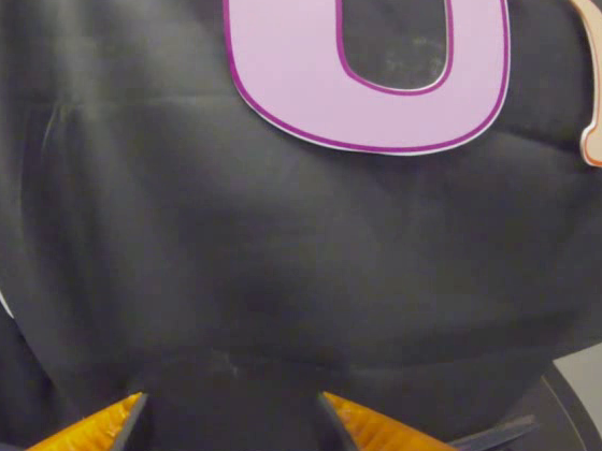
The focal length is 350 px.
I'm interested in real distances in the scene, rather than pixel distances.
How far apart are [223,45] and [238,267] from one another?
0.773 feet

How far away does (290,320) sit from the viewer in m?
0.364

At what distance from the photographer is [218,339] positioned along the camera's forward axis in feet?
1.162

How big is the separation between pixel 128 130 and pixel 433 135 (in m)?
0.264

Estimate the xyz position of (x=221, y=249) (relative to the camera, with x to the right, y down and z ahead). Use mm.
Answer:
(-75, 26, 328)

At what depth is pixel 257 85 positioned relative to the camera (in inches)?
10.55

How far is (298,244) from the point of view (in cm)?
33.4

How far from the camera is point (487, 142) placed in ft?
0.955

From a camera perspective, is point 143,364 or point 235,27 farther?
point 143,364

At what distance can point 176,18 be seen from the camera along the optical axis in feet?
0.754

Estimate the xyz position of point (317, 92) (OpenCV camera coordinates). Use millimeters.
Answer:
(18, -125, 273)

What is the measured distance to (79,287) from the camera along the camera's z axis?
289mm

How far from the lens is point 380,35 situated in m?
0.247

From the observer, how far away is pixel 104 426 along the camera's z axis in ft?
0.305

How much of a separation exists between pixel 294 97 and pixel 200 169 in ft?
0.351

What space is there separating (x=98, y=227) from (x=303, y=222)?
0.631 ft

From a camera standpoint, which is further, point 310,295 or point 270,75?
point 310,295

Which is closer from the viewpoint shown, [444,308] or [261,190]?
[261,190]

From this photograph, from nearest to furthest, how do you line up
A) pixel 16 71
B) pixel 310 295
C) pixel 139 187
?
pixel 16 71, pixel 139 187, pixel 310 295

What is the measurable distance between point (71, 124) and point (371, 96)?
0.253 meters

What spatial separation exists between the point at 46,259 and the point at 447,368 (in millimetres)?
479

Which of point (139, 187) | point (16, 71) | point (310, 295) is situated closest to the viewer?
point (16, 71)

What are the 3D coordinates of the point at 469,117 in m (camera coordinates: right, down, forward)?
(0.154, -0.114, 0.279)
